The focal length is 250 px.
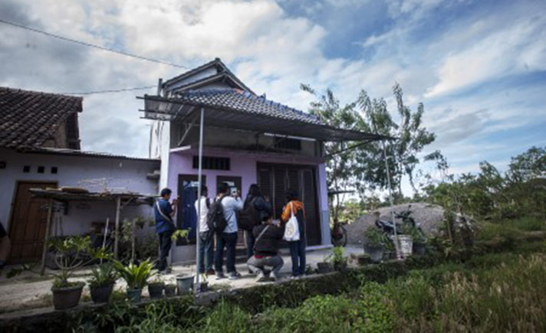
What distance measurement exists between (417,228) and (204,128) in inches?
259

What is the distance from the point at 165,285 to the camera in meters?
3.97

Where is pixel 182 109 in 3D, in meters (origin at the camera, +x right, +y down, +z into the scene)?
(-2.19, -1.38, 6.14)

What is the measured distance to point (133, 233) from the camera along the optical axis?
5871 millimetres

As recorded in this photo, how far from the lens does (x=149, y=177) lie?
26.6ft

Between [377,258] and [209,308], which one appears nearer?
[209,308]

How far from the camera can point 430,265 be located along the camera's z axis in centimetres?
635

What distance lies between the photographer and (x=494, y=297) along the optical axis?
3.31 m

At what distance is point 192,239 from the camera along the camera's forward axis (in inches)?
270

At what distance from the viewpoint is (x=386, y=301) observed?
3729 mm

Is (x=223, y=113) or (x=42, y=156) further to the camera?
(x=42, y=156)

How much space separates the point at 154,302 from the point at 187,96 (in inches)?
200

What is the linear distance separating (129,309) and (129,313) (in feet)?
0.17

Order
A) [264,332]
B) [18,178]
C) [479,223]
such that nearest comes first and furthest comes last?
[264,332]
[18,178]
[479,223]

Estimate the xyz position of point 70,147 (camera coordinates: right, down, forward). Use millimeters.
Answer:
(-9823, -928, 12219)

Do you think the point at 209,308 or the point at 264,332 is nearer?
the point at 264,332

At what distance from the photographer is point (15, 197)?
7.03 m

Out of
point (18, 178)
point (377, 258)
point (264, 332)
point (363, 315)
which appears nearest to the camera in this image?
point (264, 332)

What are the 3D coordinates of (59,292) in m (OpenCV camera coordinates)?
(-2.74, 1.62, 3.24)

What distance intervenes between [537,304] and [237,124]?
268 inches

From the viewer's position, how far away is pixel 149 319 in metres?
3.36

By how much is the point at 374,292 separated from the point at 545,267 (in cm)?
315

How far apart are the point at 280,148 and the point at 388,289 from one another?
561 centimetres
